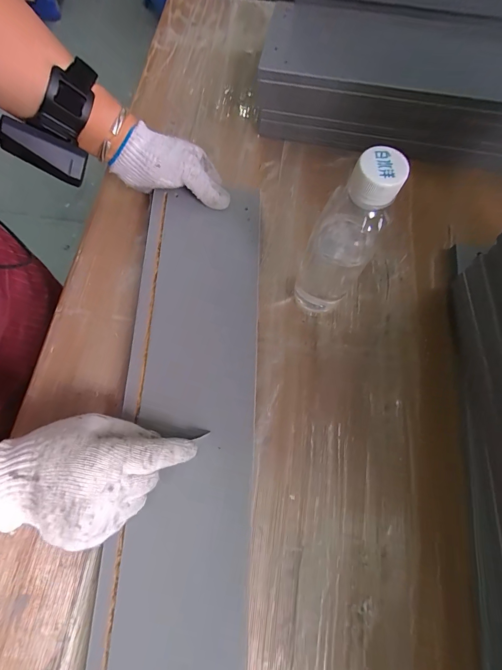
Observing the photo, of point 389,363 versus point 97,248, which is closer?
point 389,363

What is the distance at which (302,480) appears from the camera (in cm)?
30.2

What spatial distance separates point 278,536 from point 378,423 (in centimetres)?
14.4

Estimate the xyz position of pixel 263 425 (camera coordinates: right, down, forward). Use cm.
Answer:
(1.3, 9.3, 31.6)

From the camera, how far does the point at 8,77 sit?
0.263 metres

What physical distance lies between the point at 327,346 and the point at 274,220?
0.569 feet

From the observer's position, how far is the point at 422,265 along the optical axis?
380 millimetres

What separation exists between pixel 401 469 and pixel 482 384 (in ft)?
0.400

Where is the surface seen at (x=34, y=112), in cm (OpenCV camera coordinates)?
(-20.0, -20.5, 28.6)

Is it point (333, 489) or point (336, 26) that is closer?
point (333, 489)

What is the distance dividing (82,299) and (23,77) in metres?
0.202

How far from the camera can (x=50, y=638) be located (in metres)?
0.263

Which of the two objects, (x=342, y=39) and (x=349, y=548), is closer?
(x=349, y=548)

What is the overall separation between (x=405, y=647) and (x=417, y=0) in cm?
63.3

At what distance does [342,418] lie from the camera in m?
0.318

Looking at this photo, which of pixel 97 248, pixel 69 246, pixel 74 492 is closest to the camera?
pixel 74 492

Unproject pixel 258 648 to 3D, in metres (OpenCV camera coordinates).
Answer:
(0.006, 0.262, 0.259)

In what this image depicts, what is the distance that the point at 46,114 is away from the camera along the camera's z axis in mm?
287

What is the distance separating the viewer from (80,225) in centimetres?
129.0

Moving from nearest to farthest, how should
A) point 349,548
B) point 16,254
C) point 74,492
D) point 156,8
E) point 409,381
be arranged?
1. point 74,492
2. point 349,548
3. point 409,381
4. point 16,254
5. point 156,8

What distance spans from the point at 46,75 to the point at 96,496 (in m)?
0.353

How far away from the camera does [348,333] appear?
351 millimetres

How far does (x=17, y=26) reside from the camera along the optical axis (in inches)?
9.57
